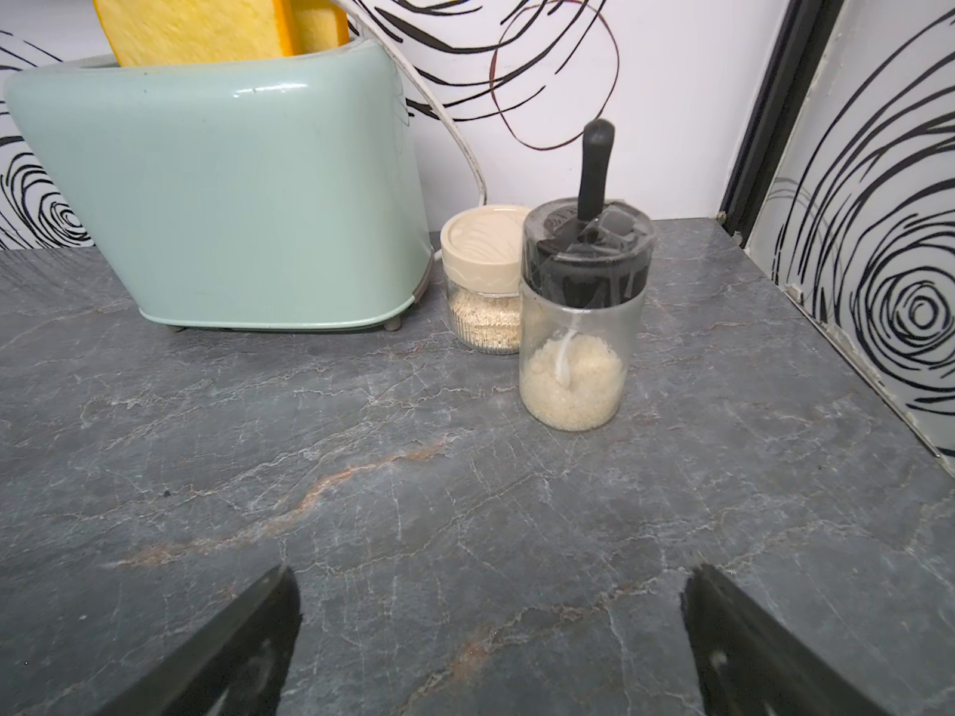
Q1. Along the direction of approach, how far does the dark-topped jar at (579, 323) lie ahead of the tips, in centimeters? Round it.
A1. 12 cm

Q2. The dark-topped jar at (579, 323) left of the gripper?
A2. no

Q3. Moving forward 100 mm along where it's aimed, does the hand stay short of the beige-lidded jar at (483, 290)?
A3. yes

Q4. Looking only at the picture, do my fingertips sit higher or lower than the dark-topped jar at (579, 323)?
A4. lower

